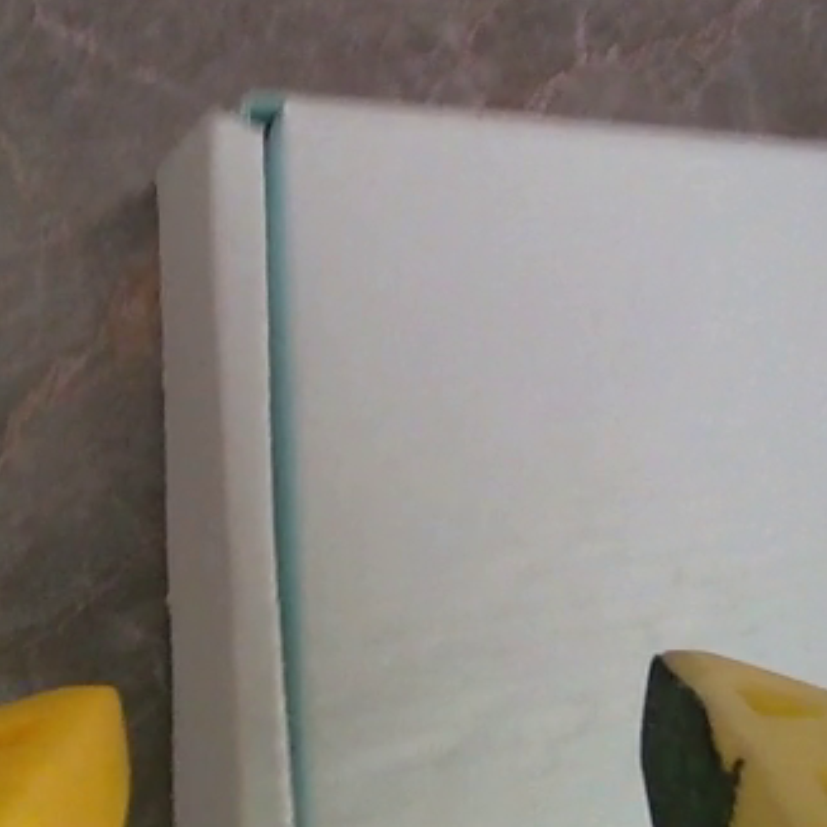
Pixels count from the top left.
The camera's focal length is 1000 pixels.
Input: What up/down adjustment of the end effector, in its own frame, centers it on the paper box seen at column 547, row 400? No need to be exact. Spell it out.
Output: One centimetre up
Input: How far do the fingertips need to slide left or right to match up with the paper box? No need to be exact. Spell it out.
Output: Two centimetres to the right
Input: Is the paper box still farther away than 6 centimetres along the line the tool tip is pointing? True or false?
Output: False
